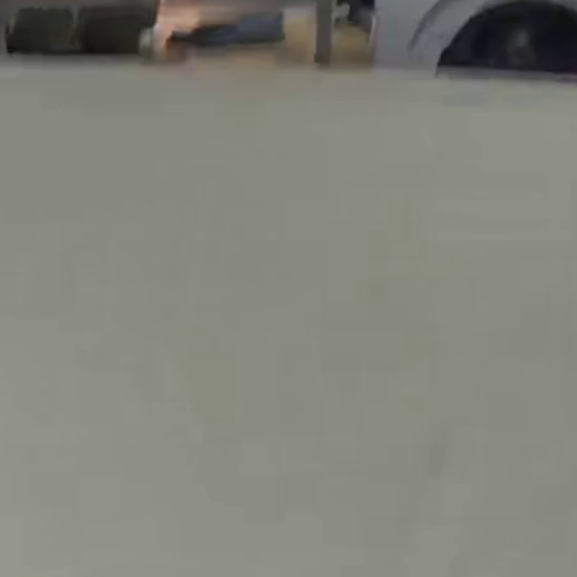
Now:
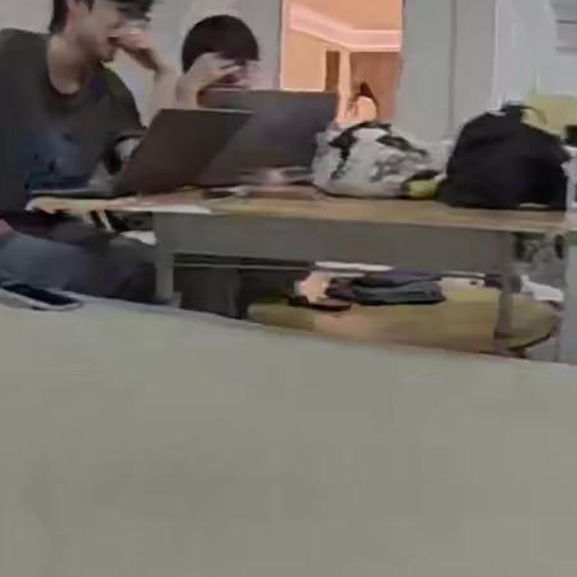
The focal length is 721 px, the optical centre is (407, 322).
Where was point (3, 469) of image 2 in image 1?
out of view
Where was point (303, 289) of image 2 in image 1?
[145, 43]
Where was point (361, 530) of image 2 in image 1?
[86, 191]
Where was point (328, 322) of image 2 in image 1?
[163, 66]
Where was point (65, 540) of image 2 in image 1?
out of view
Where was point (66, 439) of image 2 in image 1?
out of view
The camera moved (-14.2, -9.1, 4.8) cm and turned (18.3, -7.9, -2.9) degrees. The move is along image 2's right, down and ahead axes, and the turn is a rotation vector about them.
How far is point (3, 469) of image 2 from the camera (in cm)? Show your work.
In image 1: out of view, so can't triangulate
Depth by eye ≈ 55.3 cm
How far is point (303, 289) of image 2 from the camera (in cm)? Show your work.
In image 1: (145, 43)
Lens distortion: too large to triangulate
Depth by eye ≈ 196.0 cm
